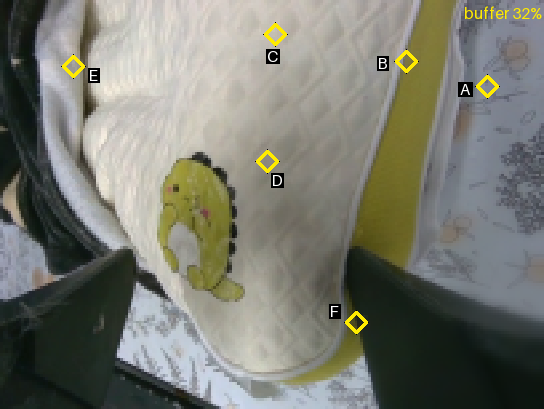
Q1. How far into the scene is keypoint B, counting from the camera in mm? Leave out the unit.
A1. 120

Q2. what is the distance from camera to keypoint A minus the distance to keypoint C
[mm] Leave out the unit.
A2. 85

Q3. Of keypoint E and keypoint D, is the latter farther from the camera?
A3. no

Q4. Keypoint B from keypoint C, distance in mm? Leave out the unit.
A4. 46

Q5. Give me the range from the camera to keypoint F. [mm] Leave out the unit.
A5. 138

